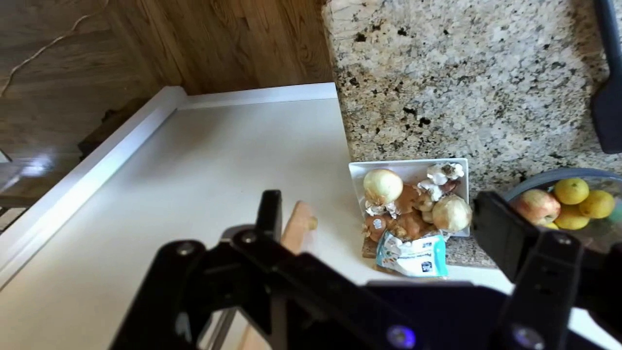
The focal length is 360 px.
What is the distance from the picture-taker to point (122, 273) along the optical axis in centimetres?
122.2

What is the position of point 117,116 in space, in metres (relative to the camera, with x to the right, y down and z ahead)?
(-1.278, -0.385, 2.330)

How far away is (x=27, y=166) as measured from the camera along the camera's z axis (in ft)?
11.777

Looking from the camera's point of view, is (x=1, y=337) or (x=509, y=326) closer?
(x=509, y=326)

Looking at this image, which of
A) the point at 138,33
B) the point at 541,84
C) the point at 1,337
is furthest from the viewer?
the point at 138,33

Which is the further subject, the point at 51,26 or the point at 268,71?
the point at 51,26

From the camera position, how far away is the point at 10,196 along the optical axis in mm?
3357

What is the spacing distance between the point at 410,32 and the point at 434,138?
0.250 metres

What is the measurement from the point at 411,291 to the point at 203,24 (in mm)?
2046

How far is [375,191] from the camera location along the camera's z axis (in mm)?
849

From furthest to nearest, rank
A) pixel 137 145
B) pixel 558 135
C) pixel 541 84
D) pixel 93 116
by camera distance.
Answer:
1. pixel 93 116
2. pixel 137 145
3. pixel 558 135
4. pixel 541 84

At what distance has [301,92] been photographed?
1.880 meters

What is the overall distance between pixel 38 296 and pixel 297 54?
4.869 feet

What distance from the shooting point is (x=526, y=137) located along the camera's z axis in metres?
0.745

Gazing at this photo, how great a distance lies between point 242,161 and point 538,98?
44.99 inches

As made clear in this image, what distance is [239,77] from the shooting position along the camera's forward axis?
2023 millimetres

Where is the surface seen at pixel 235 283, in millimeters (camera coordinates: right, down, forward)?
(-25, 35, 114)

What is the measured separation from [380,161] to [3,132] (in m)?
3.848

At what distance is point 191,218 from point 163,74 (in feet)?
4.049

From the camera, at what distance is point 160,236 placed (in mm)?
1317

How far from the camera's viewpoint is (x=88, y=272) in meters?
1.265

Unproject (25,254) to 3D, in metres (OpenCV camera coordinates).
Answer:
(-1.124, 0.310, 1.395)

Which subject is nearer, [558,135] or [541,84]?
[541,84]
